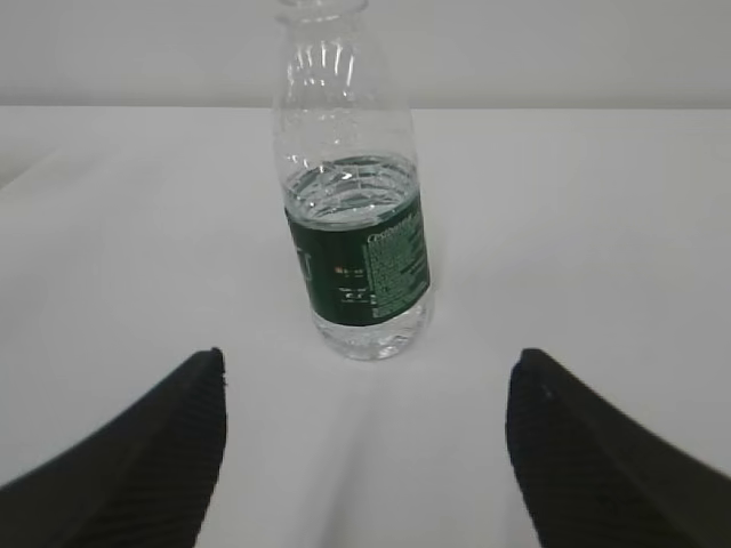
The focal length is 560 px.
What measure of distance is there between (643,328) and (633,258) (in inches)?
2.12

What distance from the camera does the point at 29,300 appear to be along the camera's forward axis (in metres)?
0.337

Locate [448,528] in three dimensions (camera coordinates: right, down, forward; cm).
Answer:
(2.9, 9.8, 20.2)

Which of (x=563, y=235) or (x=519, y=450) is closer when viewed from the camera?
(x=519, y=450)

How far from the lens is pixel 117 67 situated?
565mm

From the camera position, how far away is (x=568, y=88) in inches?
18.77

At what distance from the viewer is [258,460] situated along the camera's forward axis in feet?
0.768

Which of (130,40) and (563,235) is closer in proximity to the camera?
(563,235)

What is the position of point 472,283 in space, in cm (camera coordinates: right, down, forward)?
(5.7, 1.7, 30.7)

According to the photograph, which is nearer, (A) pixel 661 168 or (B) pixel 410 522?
(B) pixel 410 522

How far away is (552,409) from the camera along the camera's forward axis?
95mm

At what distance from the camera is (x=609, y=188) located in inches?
14.37

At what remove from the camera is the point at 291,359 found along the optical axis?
277 millimetres

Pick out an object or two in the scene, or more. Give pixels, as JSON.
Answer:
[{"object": "Nongfu Spring water bottle", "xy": [355, 218]}]

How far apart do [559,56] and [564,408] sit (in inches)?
17.06

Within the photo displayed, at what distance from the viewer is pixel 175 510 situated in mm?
94

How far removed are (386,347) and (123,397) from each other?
0.419 feet

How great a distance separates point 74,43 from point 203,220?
0.308m
